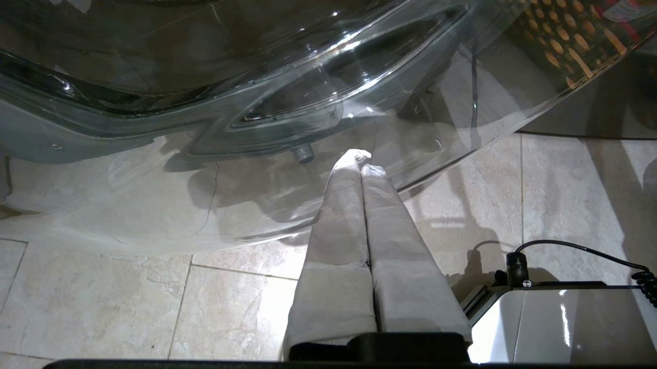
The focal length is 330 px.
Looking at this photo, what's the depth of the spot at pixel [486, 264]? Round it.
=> 29 inches
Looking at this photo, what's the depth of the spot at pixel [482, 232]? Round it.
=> 30 inches
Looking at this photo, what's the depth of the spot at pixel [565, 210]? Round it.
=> 29 inches
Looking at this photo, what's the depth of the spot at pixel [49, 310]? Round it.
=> 27 inches
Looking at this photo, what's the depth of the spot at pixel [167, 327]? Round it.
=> 27 inches
